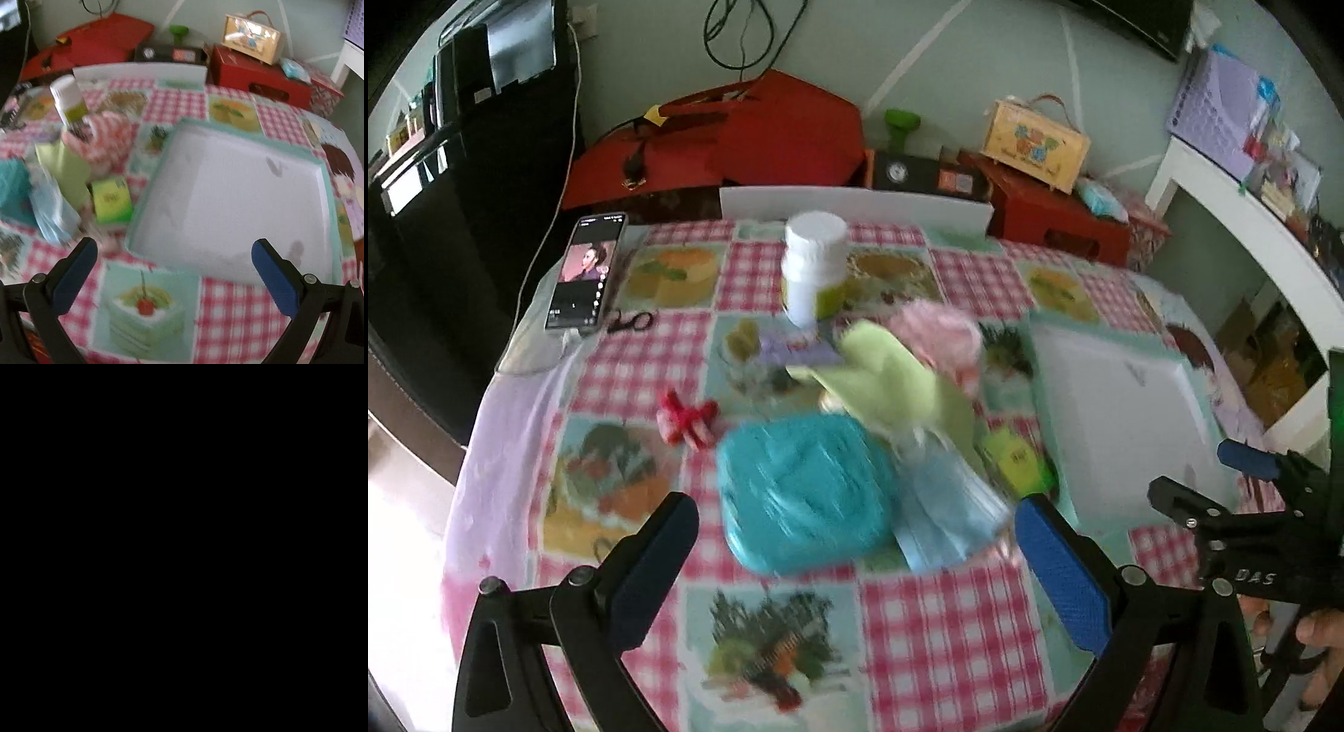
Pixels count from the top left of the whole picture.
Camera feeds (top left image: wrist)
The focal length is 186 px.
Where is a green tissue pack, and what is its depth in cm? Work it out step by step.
Pixel: (112, 200)
Edge pixels: (93, 204), (131, 199)
Span in pixels = √((131 − 93)² + (204 − 199)²) = 38 px
Physical span ≈ 4.7 cm
Distance = focal length × physical span ÷ span in pixels = 186 × 4.7 ÷ 38 = 23.0 cm
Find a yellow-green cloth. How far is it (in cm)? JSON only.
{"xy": [67, 165], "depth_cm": 20.5}
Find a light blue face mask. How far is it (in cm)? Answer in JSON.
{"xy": [54, 213], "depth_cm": 18.0}
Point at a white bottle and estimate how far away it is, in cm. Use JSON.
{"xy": [68, 98], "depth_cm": 26.5}
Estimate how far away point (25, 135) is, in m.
0.317
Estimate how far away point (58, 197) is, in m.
0.186
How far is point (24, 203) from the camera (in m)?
0.184
